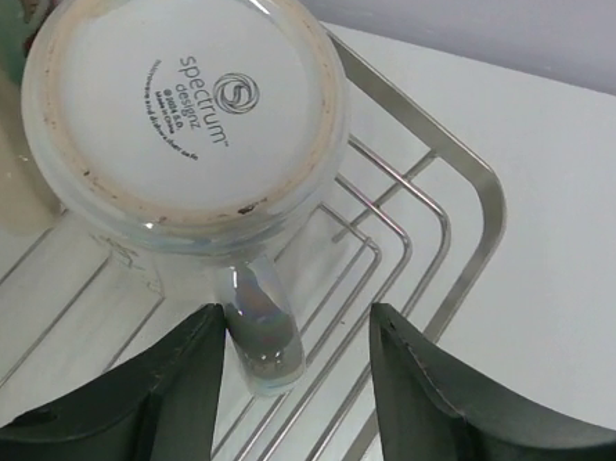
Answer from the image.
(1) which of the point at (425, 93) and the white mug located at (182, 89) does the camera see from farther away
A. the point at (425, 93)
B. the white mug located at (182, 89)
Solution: A
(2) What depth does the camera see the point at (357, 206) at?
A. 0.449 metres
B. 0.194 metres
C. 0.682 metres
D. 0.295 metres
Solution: D
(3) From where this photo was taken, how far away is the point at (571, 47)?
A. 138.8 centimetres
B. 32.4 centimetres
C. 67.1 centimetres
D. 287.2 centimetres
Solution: B
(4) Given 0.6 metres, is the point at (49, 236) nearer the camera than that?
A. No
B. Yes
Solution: B
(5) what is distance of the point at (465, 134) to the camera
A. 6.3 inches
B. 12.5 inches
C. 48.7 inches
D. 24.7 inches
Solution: B
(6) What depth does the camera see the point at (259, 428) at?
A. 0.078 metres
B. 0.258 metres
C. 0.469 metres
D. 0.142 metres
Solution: B
